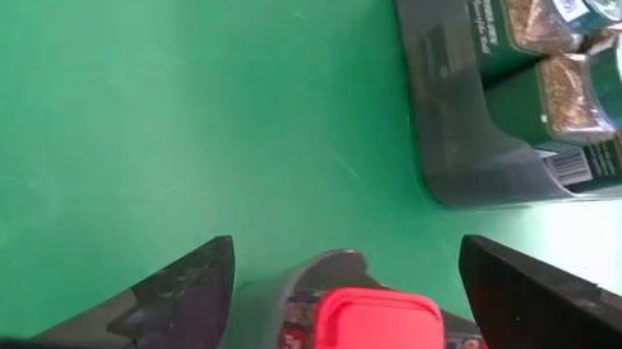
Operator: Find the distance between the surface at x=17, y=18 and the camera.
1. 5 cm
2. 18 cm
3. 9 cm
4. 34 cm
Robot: 2
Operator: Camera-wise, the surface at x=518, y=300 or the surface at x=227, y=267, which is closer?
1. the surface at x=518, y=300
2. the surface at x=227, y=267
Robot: 1
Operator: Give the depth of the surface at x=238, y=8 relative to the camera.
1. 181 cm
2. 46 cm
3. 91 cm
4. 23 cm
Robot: 4
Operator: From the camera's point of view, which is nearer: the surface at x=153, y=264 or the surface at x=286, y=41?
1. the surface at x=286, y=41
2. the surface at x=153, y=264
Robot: 2
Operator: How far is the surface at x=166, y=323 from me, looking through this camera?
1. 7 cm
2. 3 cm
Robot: 1
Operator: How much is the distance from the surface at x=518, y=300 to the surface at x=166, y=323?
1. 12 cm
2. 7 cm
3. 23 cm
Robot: 2
